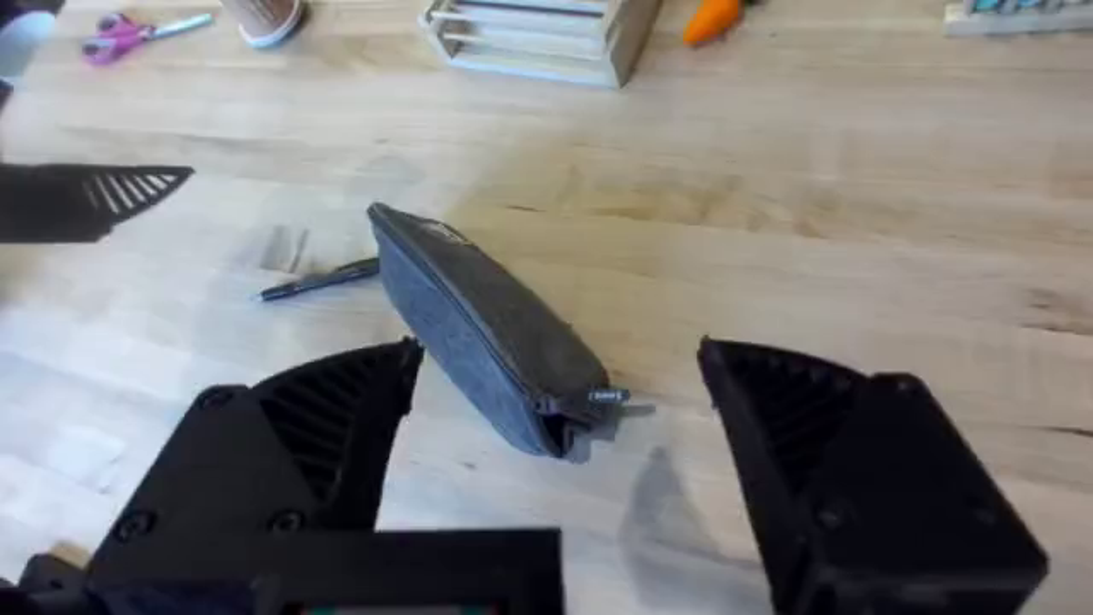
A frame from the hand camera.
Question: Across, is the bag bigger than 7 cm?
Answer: Yes.

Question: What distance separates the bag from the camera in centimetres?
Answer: Approximately 39.3 cm.

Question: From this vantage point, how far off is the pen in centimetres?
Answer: Approximately 56.4 cm.

